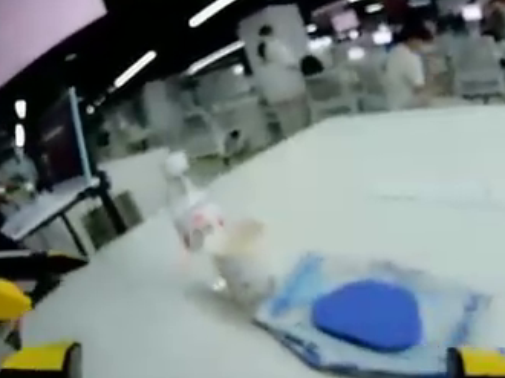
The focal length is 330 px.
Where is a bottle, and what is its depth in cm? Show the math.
Pixel: (198, 216)
Edge pixels: (167, 158), (206, 236)
Apparent size = sqrt((206 - 167)^2 + (236 - 158)^2) = 87 px
Actual size: about 10.2 cm
Depth = focal length * actual size / apparent size = 330 * 10.2 / 87 = 38.7 cm
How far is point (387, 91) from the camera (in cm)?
220.4
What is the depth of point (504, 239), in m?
0.289
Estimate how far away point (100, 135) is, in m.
4.450
